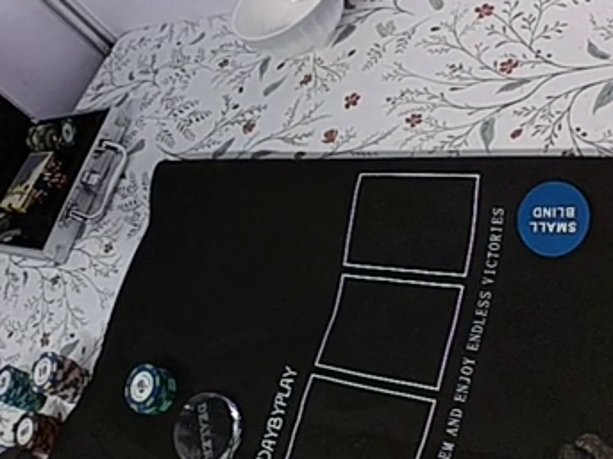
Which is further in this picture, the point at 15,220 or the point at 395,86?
the point at 15,220

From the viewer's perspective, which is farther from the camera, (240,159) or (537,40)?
(240,159)

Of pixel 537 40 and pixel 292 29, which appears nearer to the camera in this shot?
pixel 537 40

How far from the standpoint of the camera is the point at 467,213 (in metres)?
0.408

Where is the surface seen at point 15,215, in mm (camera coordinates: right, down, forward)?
(-388, -14, 750)

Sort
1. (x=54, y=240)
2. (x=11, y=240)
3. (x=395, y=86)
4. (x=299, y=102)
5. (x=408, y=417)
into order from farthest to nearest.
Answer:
(x=11, y=240), (x=54, y=240), (x=299, y=102), (x=395, y=86), (x=408, y=417)

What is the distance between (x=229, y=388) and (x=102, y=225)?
0.964ft

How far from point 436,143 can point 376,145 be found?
0.055 m

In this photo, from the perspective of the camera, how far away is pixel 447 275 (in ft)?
1.320

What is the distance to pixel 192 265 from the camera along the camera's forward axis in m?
0.540

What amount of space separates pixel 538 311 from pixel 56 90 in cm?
79.9

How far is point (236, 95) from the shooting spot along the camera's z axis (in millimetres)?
640

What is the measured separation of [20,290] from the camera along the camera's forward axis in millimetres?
698

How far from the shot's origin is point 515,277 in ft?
1.226

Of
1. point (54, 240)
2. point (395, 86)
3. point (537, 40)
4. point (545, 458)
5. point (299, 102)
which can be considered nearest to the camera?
point (545, 458)

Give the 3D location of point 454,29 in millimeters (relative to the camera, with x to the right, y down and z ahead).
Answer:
(133, -177, 512)

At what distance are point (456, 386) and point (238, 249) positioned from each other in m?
0.226

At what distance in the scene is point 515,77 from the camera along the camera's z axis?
0.451 m

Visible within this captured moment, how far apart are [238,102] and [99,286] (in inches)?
9.60

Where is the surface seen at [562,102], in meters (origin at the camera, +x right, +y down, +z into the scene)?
(0.190, -0.091, 0.417)

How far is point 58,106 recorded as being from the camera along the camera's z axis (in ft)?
2.922

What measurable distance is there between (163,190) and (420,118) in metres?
0.263

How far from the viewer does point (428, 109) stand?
48.6 cm
